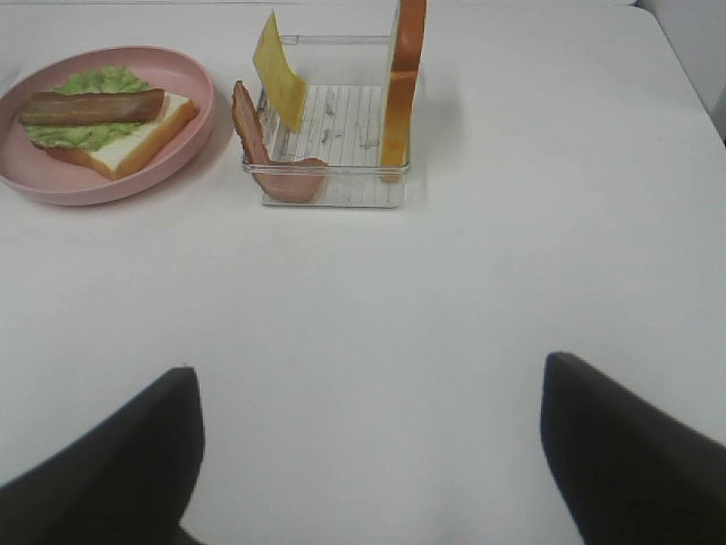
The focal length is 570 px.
Query: How far forward along the gripper's axis does the bread slice near (121,158) sit relative to the gripper's fingertips? Answer in a sentence.
Result: Along the tool axis, the bread slice near (121,158) sits beyond the tool tip by 378 mm.
Query: In the left-right direction, how far is the bread slice near (121,158) from the fingers? Answer in a sentence.
Result: The lateral shift required before the jaws line up with the bread slice near (121,158) is 194 mm left.
